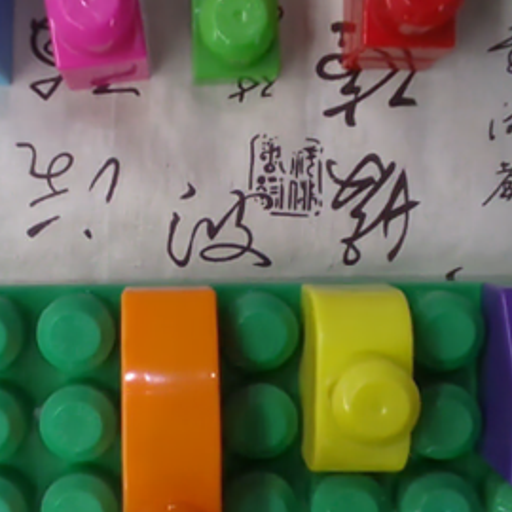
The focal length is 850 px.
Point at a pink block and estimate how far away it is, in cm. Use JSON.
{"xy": [93, 10], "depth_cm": 26.6}
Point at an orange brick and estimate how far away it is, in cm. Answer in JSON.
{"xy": [169, 319], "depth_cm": 28.3}
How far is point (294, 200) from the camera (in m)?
0.33
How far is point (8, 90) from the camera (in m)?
0.32
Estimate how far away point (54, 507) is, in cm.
29.9
